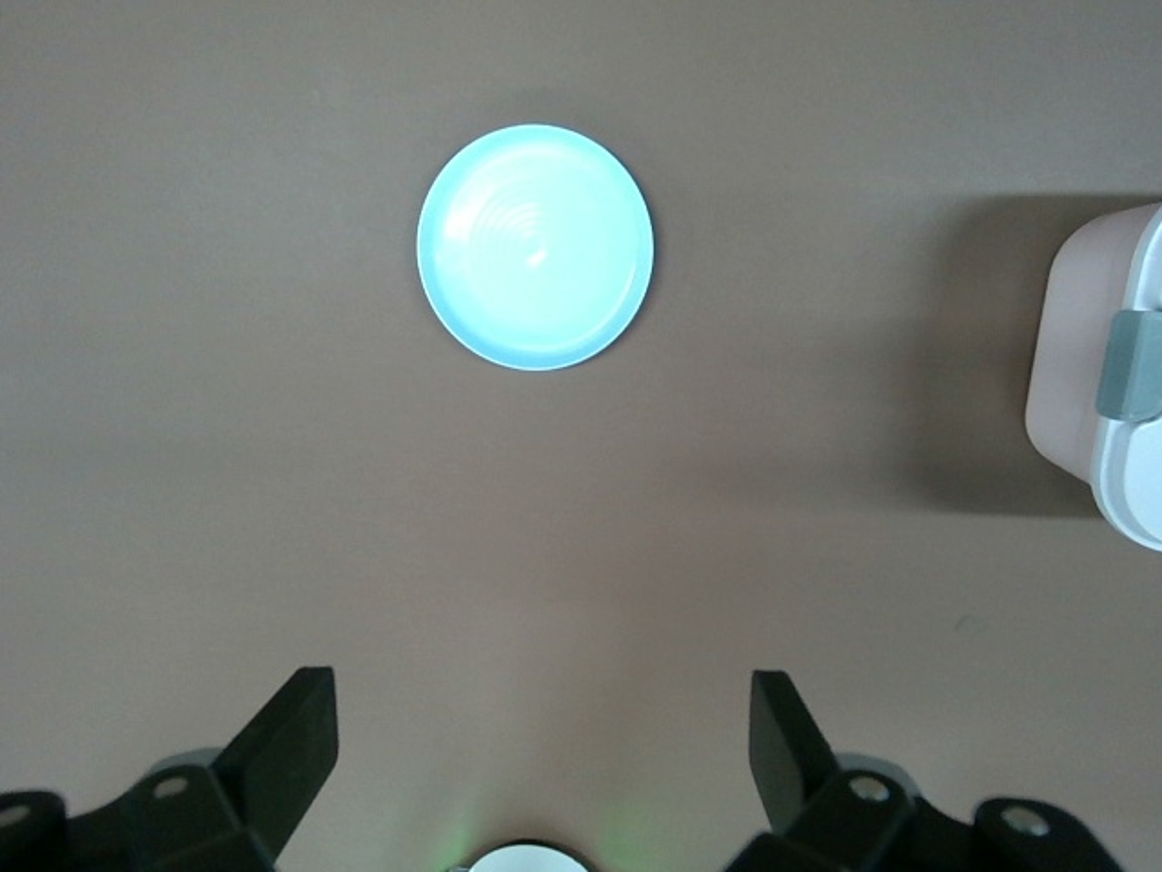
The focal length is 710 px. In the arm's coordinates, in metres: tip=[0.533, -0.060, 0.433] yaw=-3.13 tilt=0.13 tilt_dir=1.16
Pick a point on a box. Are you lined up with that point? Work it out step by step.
Box: pixel (1104, 375)
Spot straight below the gripper: (603, 409)
Gap right in the picture ≈ 0.312 m
Gap up in the picture ≈ 0.042 m
Picture right, in the arm's axes = (cos(yaw), sin(yaw)) = (cos(-3.13), sin(-3.13)) = (-1.000, -0.012)
Picture up, in the arm's axes = (-sin(yaw), cos(yaw)) = (0.012, -1.000)
Move = gap right × picture right + gap up × picture up = 0.312 × (-1.000, -0.012) + 0.042 × (0.012, -1.000) = (-0.311, -0.046) m
New position = tip + move = (0.533, -0.060) + (-0.311, -0.046) = (0.222, -0.106) m
Length of the move = √((-0.311)² + (-0.046)²) = 0.314 m
Lined up (within 0.02 m)? 0.314 ≥ 0.02, so no
